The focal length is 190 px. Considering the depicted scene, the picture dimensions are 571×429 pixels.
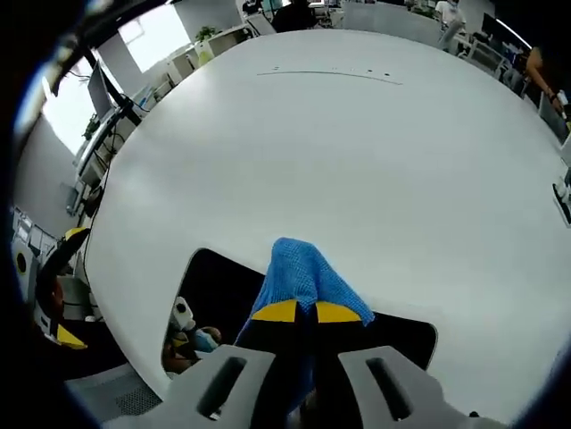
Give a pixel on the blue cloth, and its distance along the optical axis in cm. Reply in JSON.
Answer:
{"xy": [301, 268], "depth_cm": 12.3}

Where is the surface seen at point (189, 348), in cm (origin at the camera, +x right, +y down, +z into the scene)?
(-10.2, 12.6, 12.8)

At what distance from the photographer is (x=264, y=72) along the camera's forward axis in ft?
1.030

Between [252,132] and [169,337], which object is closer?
[169,337]

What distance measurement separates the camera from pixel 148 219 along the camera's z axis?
20.5 cm

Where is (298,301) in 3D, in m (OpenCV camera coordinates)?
(0.002, 0.051, 0.106)

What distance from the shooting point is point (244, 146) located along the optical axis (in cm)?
21.8

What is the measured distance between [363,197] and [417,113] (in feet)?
0.581

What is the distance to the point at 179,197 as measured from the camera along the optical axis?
20.6cm

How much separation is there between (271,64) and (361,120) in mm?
301

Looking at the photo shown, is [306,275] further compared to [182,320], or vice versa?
[182,320]

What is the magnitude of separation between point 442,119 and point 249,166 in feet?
0.952

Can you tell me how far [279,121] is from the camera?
0.226 m

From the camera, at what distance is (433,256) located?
13.0cm

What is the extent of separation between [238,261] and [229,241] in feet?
0.072

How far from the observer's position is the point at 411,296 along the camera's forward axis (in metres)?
0.122

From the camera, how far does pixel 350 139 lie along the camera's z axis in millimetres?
193

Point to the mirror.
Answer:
(219, 281)

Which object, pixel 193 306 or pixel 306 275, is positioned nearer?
pixel 306 275
